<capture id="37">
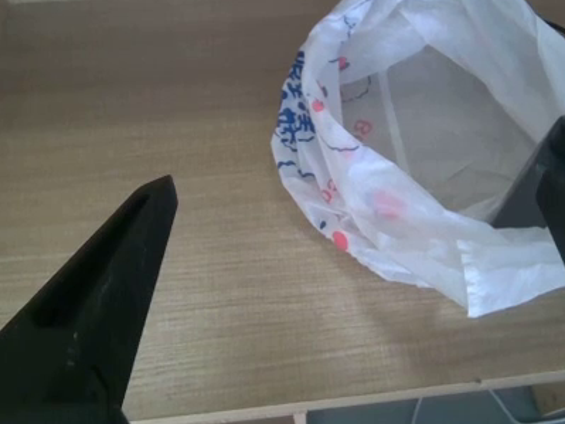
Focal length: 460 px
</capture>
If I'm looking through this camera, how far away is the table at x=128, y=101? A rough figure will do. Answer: 45 cm.
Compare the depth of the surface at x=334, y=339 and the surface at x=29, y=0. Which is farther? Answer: The surface at x=29, y=0.
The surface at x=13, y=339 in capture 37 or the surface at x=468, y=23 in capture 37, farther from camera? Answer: The surface at x=468, y=23 in capture 37.
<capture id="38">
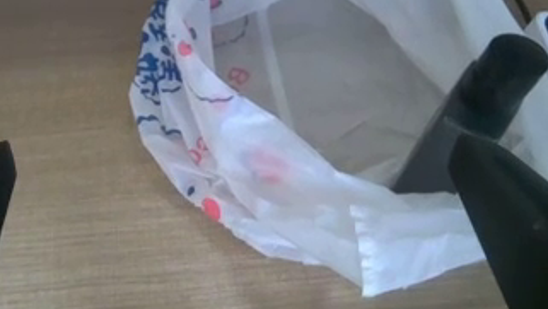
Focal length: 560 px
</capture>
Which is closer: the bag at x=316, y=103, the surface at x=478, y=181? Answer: The surface at x=478, y=181.
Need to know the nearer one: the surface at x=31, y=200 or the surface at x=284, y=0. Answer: The surface at x=31, y=200.
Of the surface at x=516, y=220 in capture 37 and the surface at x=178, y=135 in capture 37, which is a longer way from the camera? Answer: The surface at x=178, y=135 in capture 37.
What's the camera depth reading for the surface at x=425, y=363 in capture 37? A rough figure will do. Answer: 32 cm.
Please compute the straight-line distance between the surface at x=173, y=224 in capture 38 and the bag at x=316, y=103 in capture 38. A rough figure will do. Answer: 15 cm.
